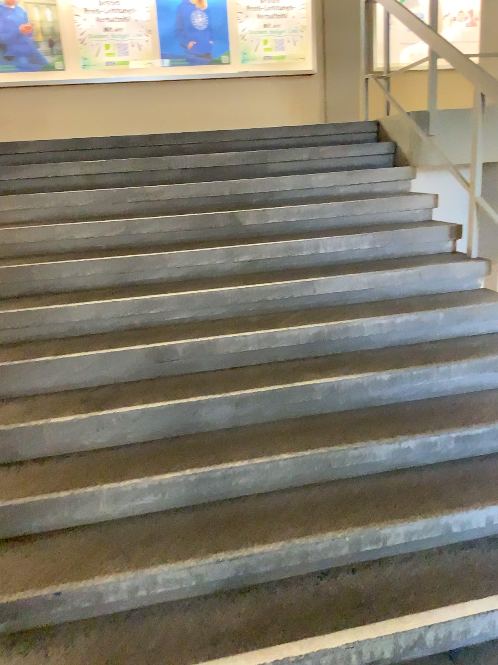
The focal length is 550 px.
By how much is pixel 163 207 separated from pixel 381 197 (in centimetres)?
136

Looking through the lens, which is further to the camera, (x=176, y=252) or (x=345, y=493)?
(x=176, y=252)

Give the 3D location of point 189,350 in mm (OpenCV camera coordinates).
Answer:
(-268, 117, 2531)

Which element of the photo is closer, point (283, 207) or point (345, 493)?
point (345, 493)

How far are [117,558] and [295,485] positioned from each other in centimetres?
71

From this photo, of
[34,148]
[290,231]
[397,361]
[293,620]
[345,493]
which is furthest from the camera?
[34,148]

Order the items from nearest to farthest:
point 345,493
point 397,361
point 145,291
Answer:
point 345,493, point 397,361, point 145,291

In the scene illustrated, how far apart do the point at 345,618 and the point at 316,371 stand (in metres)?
1.02

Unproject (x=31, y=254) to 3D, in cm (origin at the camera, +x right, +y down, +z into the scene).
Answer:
(-118, -38, 301)

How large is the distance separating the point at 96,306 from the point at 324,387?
3.86 feet

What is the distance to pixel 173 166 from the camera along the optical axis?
12.0 feet

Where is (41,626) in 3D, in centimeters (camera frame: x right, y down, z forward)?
(-67, 98, 181)

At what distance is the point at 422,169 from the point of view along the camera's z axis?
3775mm

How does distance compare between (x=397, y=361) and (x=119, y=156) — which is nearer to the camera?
(x=397, y=361)

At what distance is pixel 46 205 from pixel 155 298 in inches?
40.4

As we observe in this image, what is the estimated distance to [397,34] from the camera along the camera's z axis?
4070 millimetres

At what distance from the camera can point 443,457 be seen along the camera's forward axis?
7.38 ft

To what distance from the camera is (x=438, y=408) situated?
2.43 m

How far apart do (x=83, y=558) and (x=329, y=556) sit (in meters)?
0.84

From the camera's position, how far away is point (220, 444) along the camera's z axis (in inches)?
87.6

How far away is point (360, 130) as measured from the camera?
4.10 metres

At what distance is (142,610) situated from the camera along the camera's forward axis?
1851 mm

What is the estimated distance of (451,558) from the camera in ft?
6.48
